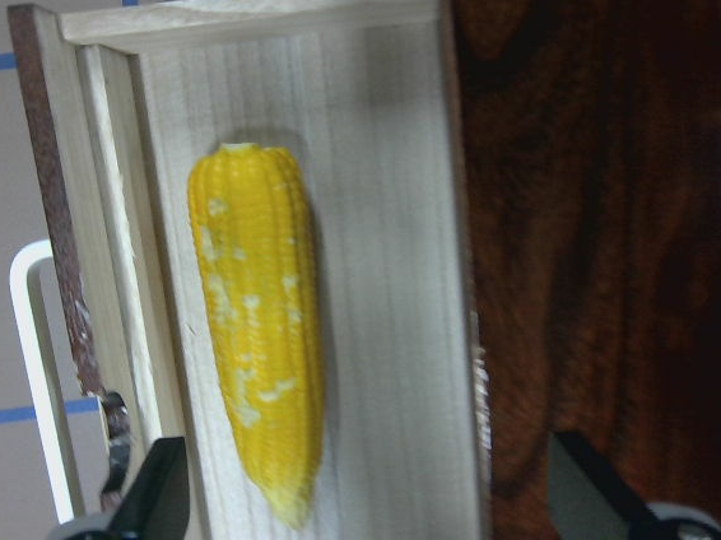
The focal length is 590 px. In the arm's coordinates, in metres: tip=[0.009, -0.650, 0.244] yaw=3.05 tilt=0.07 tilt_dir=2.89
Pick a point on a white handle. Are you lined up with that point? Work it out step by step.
White handle: at (26, 284)
Where the gripper would land: (329, 329)
Offset right in the picture ≈ -0.123 m
Offset up in the picture ≈ 0.032 m
Picture right, in the arm's axes = (cos(yaw), sin(yaw)) = (cos(3.05), sin(3.05)) = (-0.996, 0.091)
Picture up, in the arm's axes = (-sin(yaw), cos(yaw)) = (-0.091, -0.996)
Move = offset right × picture right + offset up × picture up = -0.123 × (-0.996, 0.091) + 0.032 × (-0.091, -0.996) = (0.120, -0.043) m
New position = tip + move = (0.009, -0.650) + (0.120, -0.043) = (0.129, -0.693) m
Length of the move = √(0.120² + (-0.043)²) = 0.127 m
Lined up (within 0.02 m)? 0.127 ≥ 0.02, so no
